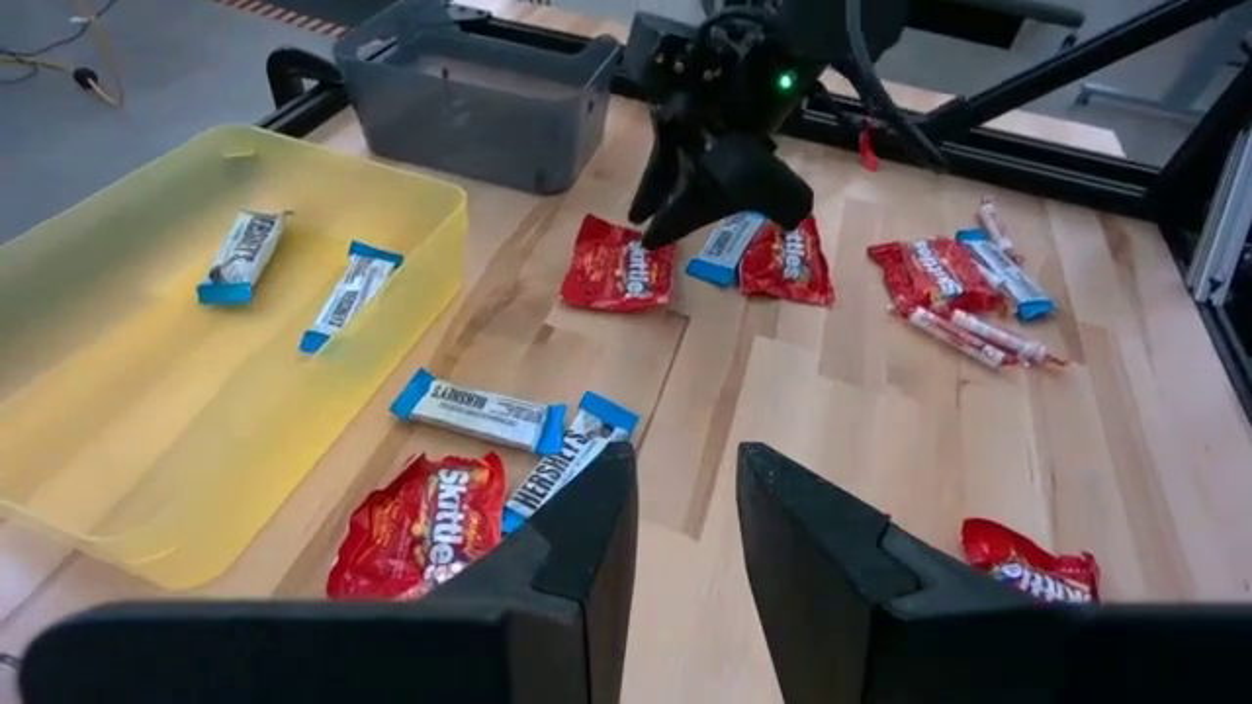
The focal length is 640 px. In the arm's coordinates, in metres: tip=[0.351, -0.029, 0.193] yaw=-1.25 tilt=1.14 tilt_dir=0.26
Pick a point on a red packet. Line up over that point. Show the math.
Red packet: at (417, 527)
Spot straight below the gripper: below the picture
Error right in the picture ≈ -0.089 m
Error up in the picture ≈ 0.088 m
Picture right, in the arm's axes = (cos(yaw), sin(yaw)) = (cos(-1.25), sin(-1.25)) = (0.315, -0.949)
Picture up, in the arm's axes = (-sin(yaw), cos(yaw)) = (0.949, 0.315)
Move = error right · picture right + error up · picture up = -0.089 · (0.315, -0.949) + 0.088 · (0.949, 0.315) = (0.055, 0.112) m
Goal = tip + move = (0.351, -0.029) + (0.055, 0.112) = (0.406, 0.083) m
Distance to move = √(0.055² + 0.112²) = 0.125 m
Lined up already (within 0.02 m)? 0.125 ≥ 0.02, so no
